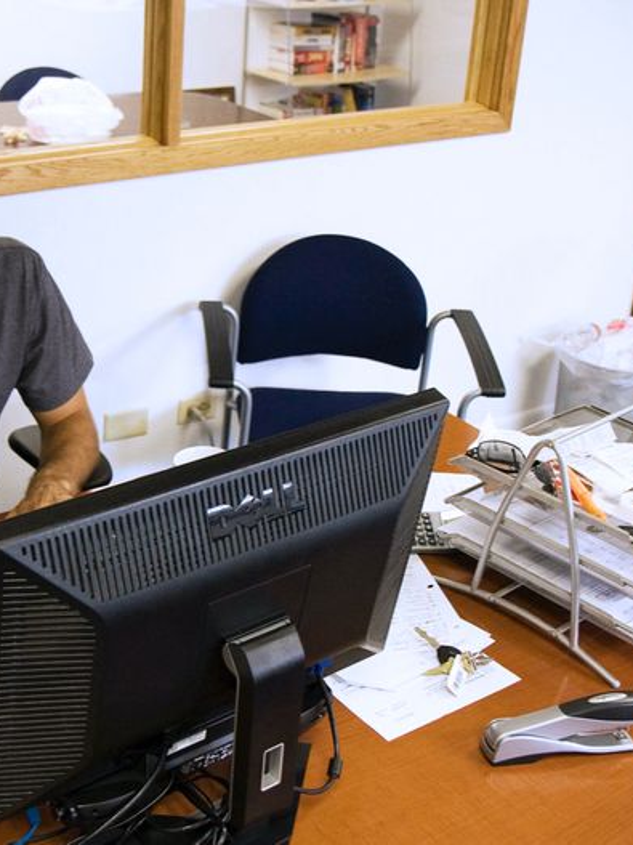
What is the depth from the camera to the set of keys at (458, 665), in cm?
138.6
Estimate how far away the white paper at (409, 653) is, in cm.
136.8
